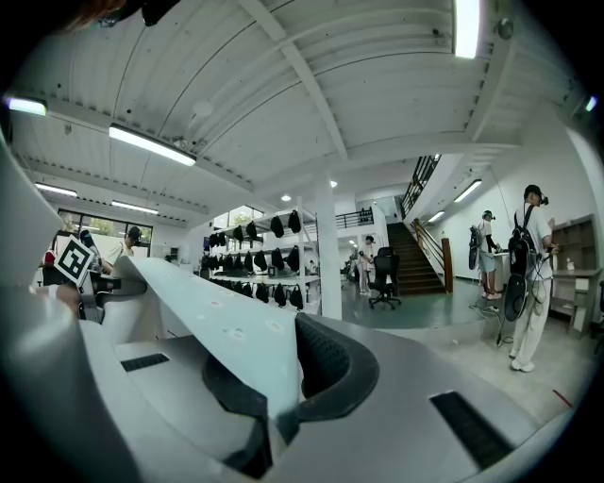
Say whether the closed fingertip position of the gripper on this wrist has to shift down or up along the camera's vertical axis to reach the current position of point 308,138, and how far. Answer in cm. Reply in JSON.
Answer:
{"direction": "up", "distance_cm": 150.5}

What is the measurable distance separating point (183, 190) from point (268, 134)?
2372mm

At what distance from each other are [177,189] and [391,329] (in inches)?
180.01

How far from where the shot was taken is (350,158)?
1.828 m

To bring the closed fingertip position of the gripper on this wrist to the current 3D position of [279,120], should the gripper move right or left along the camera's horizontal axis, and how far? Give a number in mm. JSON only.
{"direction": "left", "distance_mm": 217}

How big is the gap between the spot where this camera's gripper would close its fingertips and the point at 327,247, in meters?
1.827

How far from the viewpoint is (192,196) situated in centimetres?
288.6

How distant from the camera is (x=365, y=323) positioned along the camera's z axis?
1.814m

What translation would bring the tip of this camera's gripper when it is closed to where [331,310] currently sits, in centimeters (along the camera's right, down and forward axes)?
(44.3, 83.1, 164.7)

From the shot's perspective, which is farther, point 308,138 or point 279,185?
point 279,185

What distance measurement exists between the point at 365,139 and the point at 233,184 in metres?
2.255

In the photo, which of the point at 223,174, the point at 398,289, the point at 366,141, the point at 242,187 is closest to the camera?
the point at 366,141

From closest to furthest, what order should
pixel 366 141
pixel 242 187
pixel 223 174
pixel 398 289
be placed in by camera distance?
pixel 366 141 < pixel 223 174 < pixel 242 187 < pixel 398 289

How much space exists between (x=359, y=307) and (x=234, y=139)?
3.509 m

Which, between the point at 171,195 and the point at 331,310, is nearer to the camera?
the point at 331,310

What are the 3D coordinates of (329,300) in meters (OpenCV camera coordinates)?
(0.410, 0.745, 1.779)

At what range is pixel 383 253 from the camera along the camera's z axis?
232.8cm

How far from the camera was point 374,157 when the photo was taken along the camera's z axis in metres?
1.680

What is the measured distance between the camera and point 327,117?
122.7 cm

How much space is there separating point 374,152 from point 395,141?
374mm

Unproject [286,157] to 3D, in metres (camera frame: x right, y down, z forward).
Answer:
(-0.192, -1.375, 2.056)

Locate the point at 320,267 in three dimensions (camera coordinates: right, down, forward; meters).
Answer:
(0.293, 0.319, 1.887)

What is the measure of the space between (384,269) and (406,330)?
114.0 cm

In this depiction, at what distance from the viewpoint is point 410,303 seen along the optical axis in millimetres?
2229

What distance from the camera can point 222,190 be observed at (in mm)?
2810

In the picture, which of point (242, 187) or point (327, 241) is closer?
point (327, 241)

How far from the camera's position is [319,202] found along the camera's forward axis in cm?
202.3
